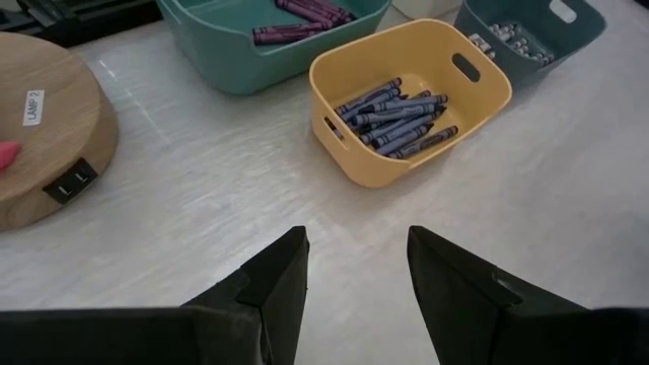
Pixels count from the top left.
farther one between point (x=386, y=235) and the yellow bin at pixel (x=407, y=101): yellow bin at pixel (x=407, y=101)
farther one between point (x=610, y=37) and point (x=425, y=165): point (x=610, y=37)
farther one between point (x=13, y=222) and point (x=399, y=129): point (x=399, y=129)
farther one between point (x=538, y=166) and point (x=40, y=30): point (x=538, y=166)
point-to-point distance point (x=610, y=37)–point (x=40, y=30) (mm): 667
real distance point (x=538, y=166) to the yellow bin at pixel (x=407, y=101) (mm): 150
